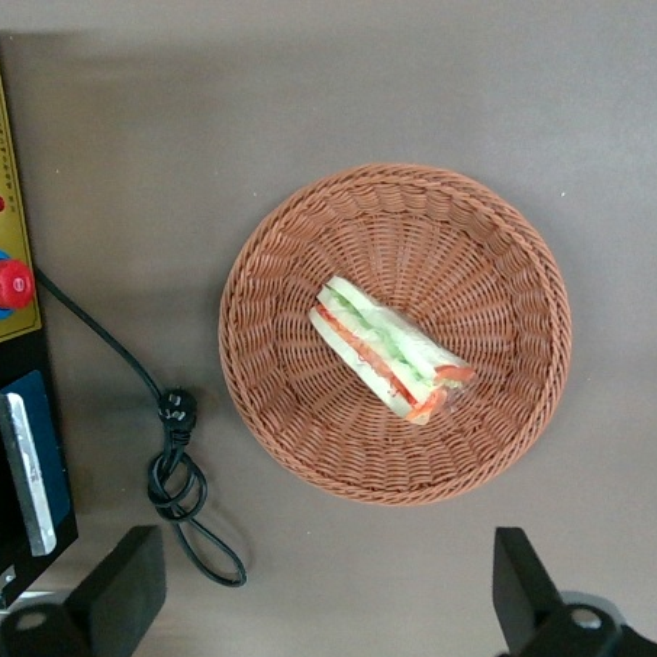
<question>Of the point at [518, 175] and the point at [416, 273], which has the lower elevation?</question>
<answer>the point at [518, 175]</answer>
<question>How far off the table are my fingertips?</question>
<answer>367 millimetres</answer>
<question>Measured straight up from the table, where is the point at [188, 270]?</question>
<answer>0 millimetres</answer>
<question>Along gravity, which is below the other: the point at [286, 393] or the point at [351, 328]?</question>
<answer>the point at [286, 393]</answer>
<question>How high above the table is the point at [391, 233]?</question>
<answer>16 millimetres</answer>
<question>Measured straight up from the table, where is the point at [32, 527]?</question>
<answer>106 millimetres</answer>
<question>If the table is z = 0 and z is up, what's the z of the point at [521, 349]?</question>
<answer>23 millimetres</answer>
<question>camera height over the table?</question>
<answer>510 millimetres</answer>
